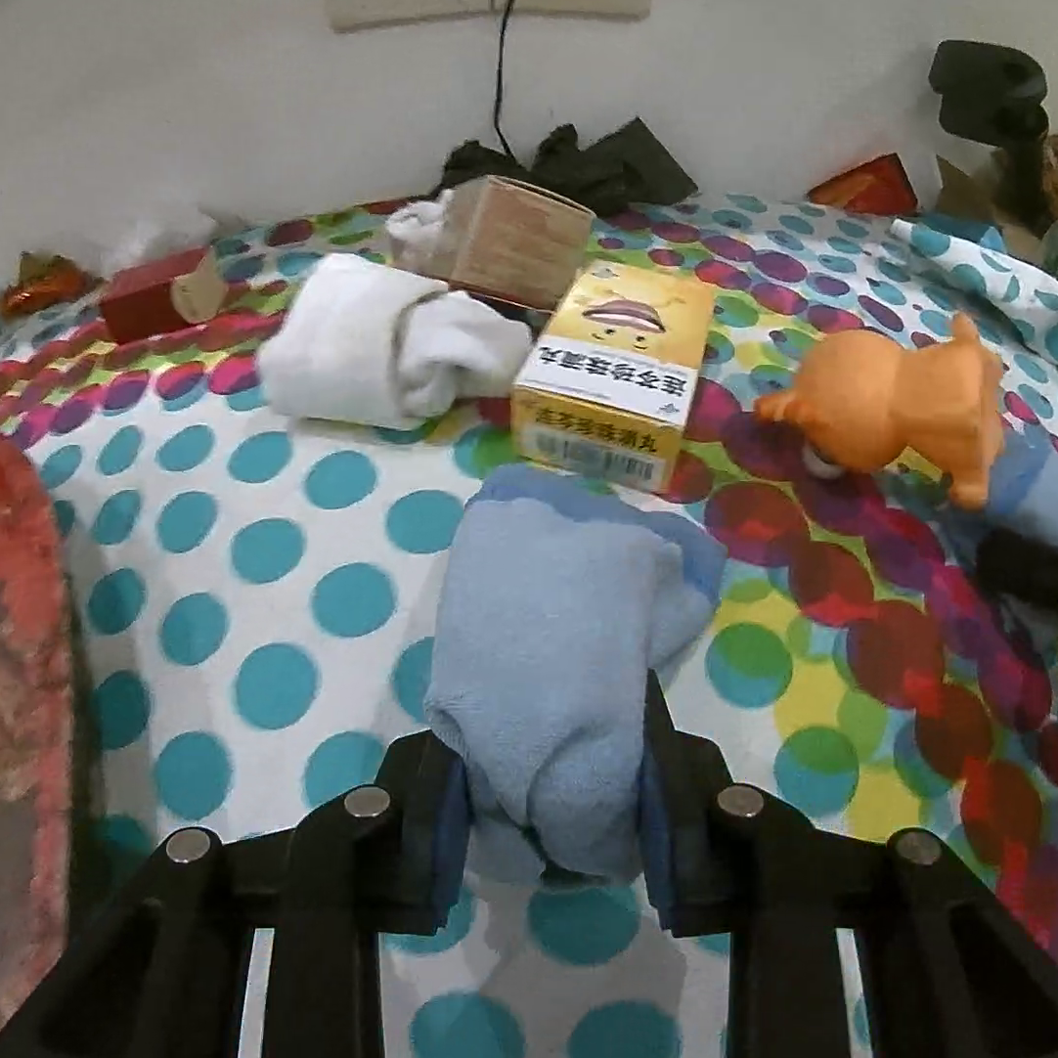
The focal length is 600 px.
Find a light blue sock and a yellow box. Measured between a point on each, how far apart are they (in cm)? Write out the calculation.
Light blue sock: at (570, 592), depth ≈ 11.0 cm
Yellow box: at (603, 392), depth ≈ 16.6 cm
Gap in the image plane ≈ 5.1 cm
Depth gap = 16.6 - 11.0 = 5.6 cm
Total distance = √(gap in the image plane² + depth gap²) = √(5.1² + 5.6²) = 7.6 cm
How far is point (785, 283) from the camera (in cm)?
26.9
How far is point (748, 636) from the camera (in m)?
0.155
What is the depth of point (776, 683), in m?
0.147
